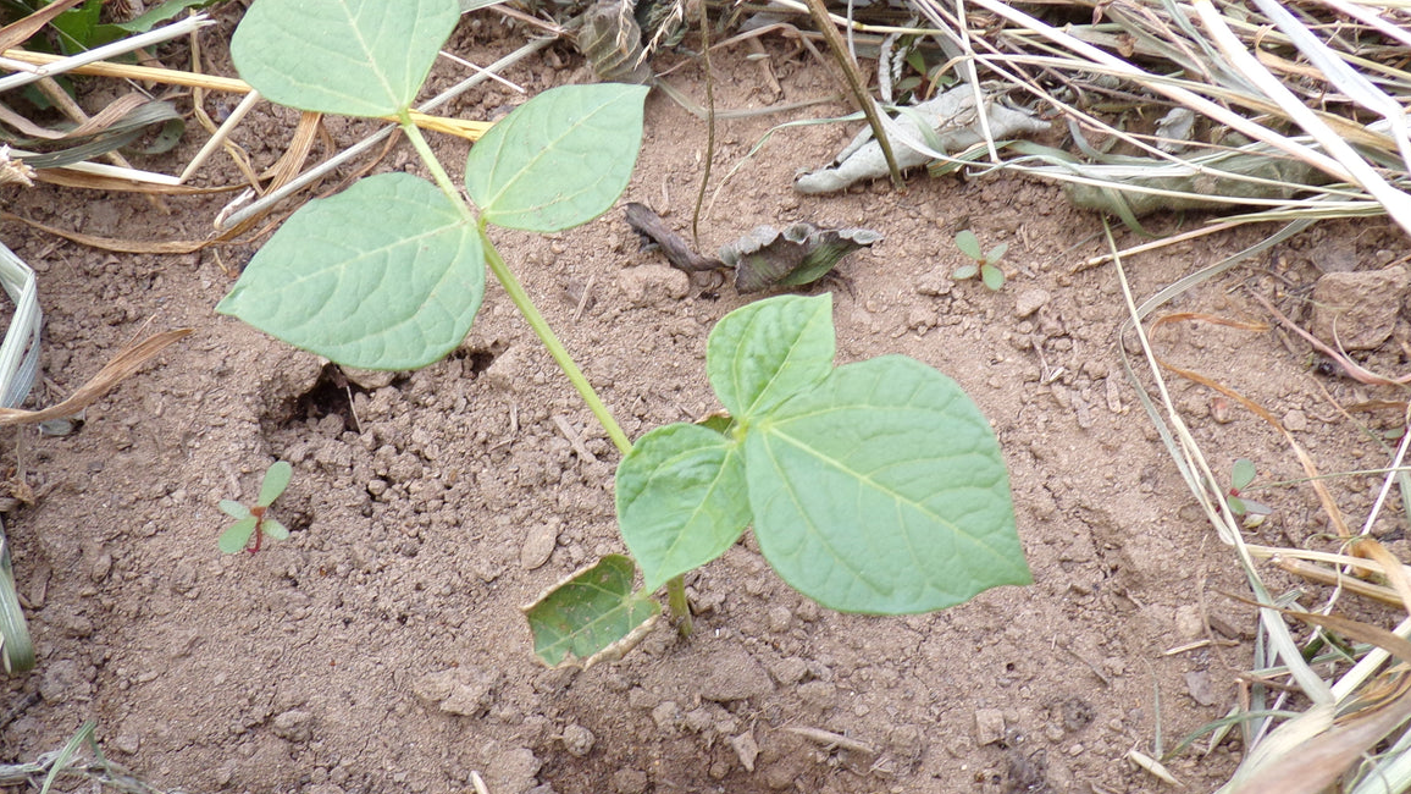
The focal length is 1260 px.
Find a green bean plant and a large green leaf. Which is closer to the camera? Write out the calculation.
Green bean plant: pixel (557, 167), depth ≈ 26.2 cm
Large green leaf: pixel (883, 491), depth ≈ 23.2 cm
Comparison: 23.2 < 26.2
Closer to the camera: large green leaf
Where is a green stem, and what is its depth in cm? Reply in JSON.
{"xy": [542, 332], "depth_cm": 26.6}
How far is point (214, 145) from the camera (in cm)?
36.6
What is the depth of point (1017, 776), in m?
0.296
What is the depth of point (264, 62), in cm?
26.9
